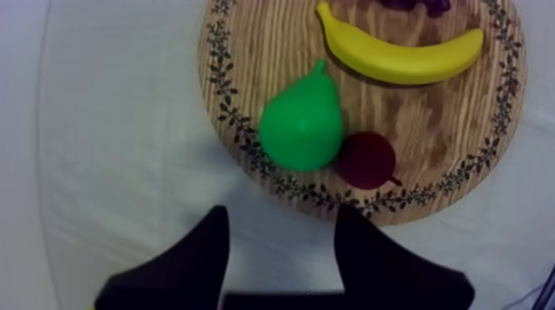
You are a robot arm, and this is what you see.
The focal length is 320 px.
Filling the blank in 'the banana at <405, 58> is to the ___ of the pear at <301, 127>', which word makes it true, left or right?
right
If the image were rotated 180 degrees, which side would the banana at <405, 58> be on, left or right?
left
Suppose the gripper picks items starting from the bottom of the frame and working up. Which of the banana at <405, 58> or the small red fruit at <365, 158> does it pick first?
the small red fruit
